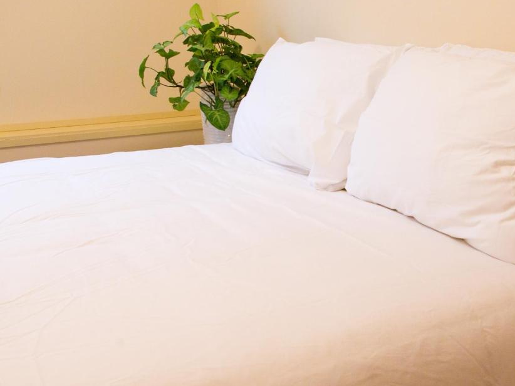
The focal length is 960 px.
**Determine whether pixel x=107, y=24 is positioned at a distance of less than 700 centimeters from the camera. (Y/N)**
Y.

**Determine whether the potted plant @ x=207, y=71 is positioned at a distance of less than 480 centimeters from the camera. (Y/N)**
Y.

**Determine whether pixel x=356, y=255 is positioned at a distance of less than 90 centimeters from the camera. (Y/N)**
N.

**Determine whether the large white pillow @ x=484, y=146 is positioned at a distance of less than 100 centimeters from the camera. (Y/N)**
N.

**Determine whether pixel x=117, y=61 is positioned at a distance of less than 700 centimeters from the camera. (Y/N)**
Y.

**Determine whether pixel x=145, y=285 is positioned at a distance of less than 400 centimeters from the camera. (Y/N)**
Y.

